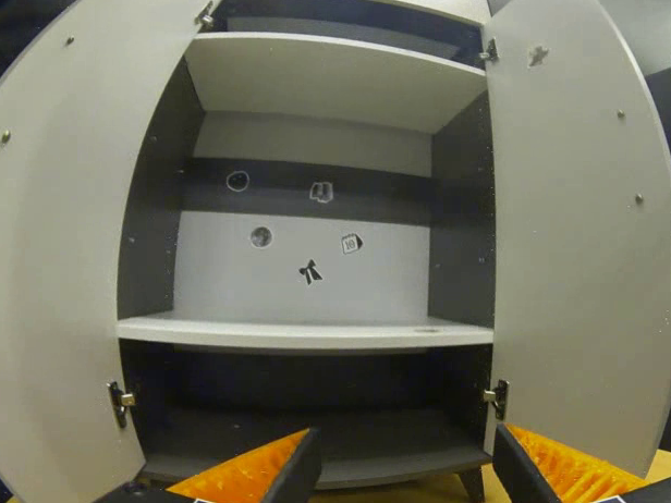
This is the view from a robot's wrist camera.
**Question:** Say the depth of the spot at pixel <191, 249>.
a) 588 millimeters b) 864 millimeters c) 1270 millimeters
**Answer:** a

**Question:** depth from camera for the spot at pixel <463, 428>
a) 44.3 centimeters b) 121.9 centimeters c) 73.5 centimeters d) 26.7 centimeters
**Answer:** a

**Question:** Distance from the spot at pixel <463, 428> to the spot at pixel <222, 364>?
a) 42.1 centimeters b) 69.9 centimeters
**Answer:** a

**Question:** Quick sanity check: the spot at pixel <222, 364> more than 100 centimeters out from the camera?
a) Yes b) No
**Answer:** b

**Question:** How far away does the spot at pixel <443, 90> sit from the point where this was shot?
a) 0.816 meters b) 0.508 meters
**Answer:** b

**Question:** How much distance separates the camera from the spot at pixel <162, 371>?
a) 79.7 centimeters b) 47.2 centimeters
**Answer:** b

